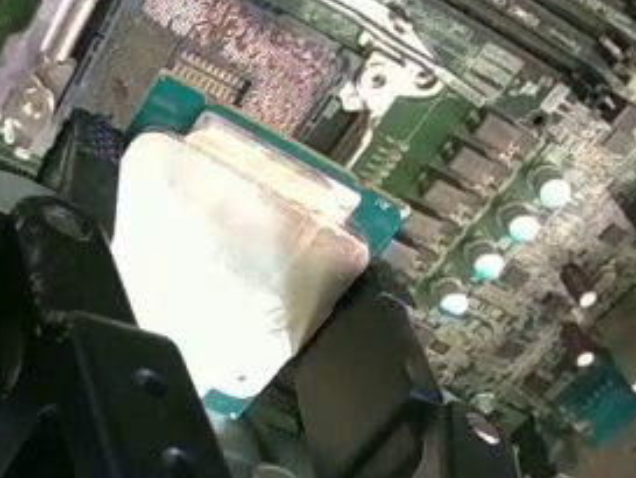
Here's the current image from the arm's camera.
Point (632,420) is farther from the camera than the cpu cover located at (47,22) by 7.7 cm.
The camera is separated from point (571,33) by 23.2 cm.
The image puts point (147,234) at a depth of 13.9 cm.
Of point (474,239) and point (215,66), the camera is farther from point (474,239).
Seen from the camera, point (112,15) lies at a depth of 21.3 cm.
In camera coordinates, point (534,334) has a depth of 28.5 cm.
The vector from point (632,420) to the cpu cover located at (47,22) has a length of 20.3 cm.
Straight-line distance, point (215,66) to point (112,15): 2.7 cm.
